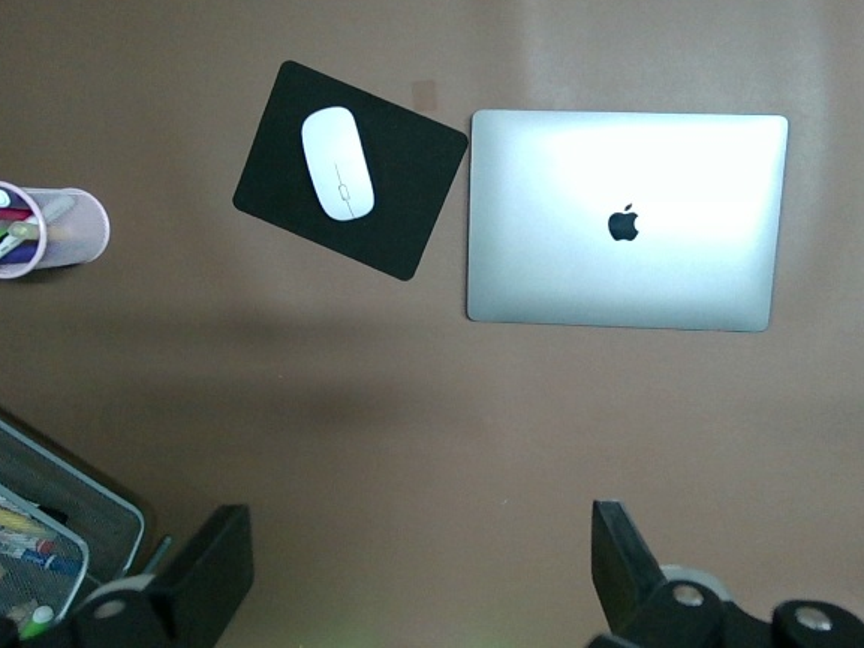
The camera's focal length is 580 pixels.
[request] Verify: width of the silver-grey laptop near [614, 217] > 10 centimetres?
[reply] Yep
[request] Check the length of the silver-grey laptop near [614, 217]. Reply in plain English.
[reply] Estimated 29.9 centimetres.
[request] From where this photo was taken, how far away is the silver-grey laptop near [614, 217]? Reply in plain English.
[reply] Looks like 57.2 centimetres.
